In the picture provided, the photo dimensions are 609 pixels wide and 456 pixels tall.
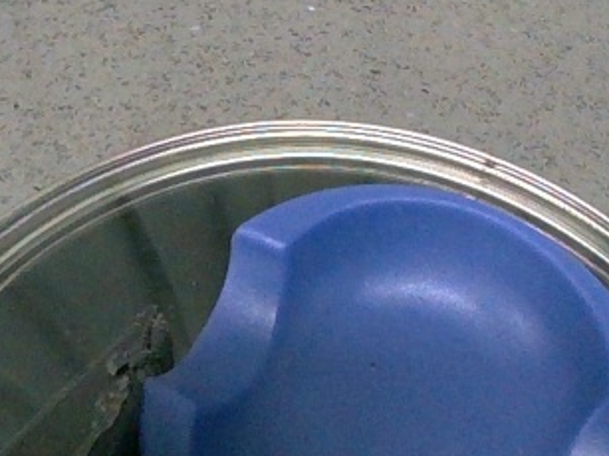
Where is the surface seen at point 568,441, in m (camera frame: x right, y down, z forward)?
(0.030, 0.024, 0.089)

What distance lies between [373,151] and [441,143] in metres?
0.015

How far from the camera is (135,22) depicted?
1.042 feet

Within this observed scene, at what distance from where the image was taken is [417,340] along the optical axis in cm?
9.7

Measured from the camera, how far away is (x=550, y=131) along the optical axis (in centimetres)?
30.5

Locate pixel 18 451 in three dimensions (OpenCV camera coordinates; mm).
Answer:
(-26, 21, 75)

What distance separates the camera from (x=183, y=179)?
0.518 ft

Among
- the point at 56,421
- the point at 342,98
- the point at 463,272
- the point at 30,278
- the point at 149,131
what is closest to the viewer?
the point at 56,421

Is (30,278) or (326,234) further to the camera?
(30,278)

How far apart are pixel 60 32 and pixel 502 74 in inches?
7.02

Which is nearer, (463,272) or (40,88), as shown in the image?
(463,272)

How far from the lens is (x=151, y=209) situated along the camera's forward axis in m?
0.155

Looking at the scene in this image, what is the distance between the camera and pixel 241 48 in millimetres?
315

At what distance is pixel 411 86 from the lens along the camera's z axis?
0.313 meters

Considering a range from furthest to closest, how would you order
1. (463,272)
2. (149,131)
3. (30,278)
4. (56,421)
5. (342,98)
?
(342,98) > (149,131) > (30,278) > (463,272) > (56,421)

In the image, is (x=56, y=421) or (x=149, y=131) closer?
(x=56, y=421)

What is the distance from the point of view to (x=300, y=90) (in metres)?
0.303

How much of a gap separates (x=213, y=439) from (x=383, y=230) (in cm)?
3.3

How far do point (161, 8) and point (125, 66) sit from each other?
3.8 centimetres

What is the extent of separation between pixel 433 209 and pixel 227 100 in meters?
0.208

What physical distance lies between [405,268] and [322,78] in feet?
0.721

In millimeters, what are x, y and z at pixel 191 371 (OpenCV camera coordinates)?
(-12, 15, 85)

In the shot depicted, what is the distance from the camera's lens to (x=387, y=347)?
96mm
